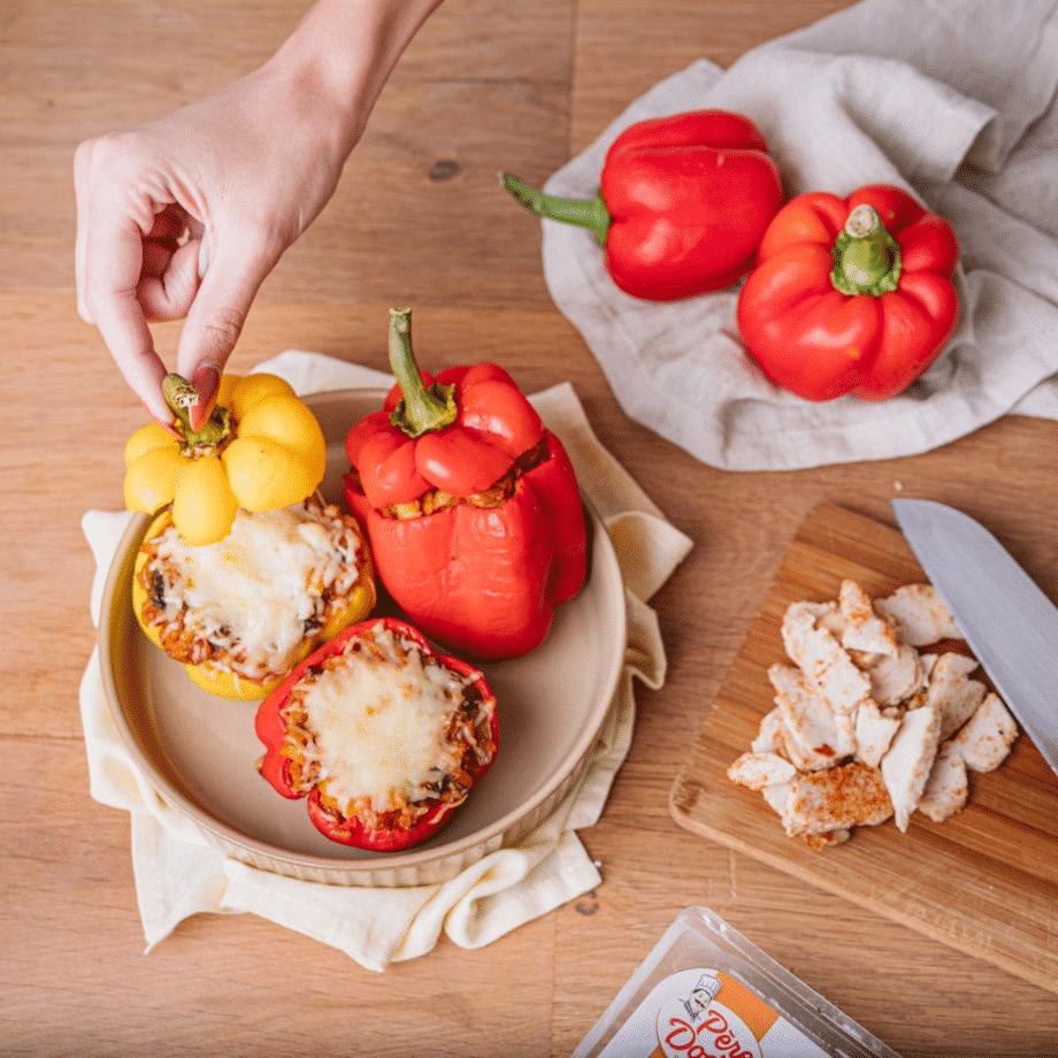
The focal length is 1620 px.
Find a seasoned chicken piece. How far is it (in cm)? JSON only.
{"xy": [911, 760], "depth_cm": 57.7}
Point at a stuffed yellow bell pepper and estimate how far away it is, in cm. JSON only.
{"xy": [242, 537], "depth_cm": 57.8}
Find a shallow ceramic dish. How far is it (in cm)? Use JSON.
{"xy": [280, 827], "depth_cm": 58.1}
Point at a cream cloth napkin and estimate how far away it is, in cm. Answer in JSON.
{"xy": [412, 907], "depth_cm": 58.1}
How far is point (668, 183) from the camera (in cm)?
65.4
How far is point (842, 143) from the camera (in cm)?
68.2
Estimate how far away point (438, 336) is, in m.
0.698
